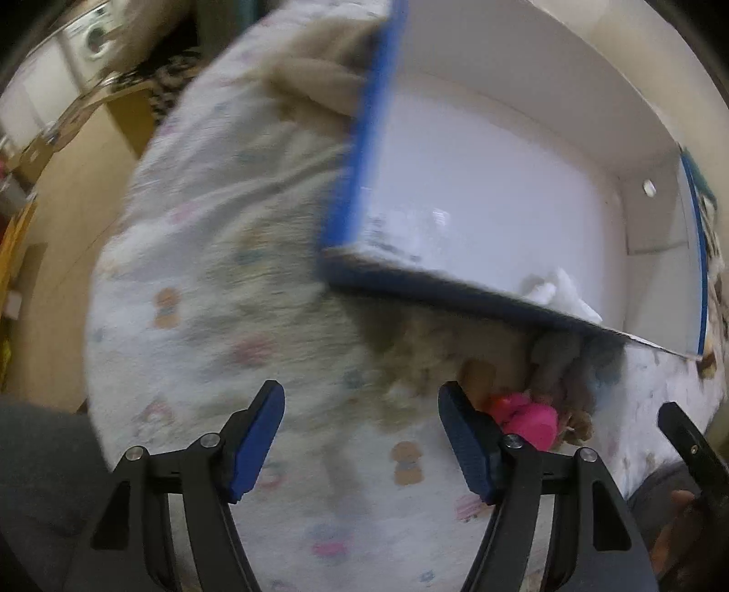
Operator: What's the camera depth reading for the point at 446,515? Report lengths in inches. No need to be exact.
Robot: 5
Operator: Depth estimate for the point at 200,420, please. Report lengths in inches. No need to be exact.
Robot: 5
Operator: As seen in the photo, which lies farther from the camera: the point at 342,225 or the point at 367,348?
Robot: point at 367,348
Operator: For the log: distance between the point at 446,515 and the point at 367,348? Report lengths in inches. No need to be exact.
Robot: 5
